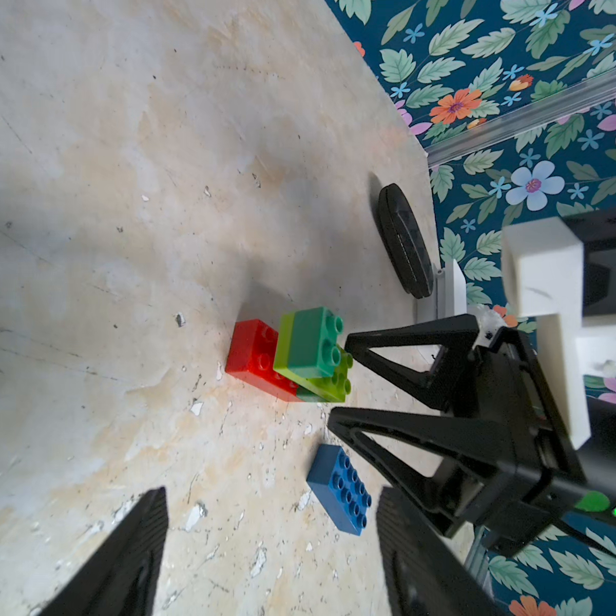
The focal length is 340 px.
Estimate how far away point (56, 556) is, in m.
0.130
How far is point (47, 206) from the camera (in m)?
0.145
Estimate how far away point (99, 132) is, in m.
0.168
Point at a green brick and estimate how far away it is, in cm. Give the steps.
Position in the image: (307, 355)
Opposite edges: (277, 343), (336, 344)
Span in pixels = sqrt((336 - 277)**2 + (344 - 343)**2) = 59 px
True span ~ 3.2 cm
Depth = focal length * true span / span in pixels = 340 * 3.2 / 59 = 18.4 cm
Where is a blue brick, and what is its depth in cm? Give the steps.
Position in the image: (334, 482)
Opposite edges: (317, 452), (363, 528)
Span in pixels = sqrt((363 - 317)**2 + (528 - 452)**2) = 89 px
True span ~ 6.5 cm
Depth = focal length * true span / span in pixels = 340 * 6.5 / 89 = 24.8 cm
